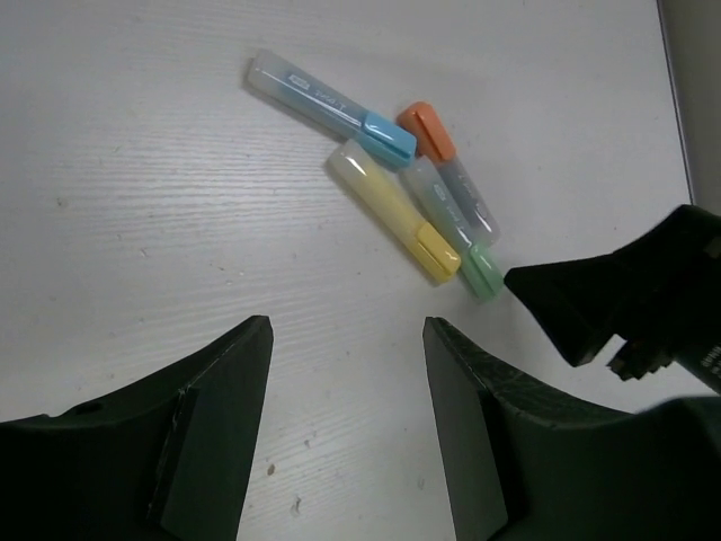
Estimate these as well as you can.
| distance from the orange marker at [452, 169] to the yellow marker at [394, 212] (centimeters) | 6.2 |
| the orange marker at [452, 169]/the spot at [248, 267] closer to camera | spot at [248, 267] |
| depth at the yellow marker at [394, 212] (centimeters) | 28.8 |
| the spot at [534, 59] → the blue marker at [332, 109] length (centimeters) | 23.8 |
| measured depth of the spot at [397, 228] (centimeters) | 29.2 |
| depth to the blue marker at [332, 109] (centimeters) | 27.1 |
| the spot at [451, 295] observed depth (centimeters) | 32.4 |
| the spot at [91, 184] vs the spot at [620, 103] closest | spot at [91, 184] |
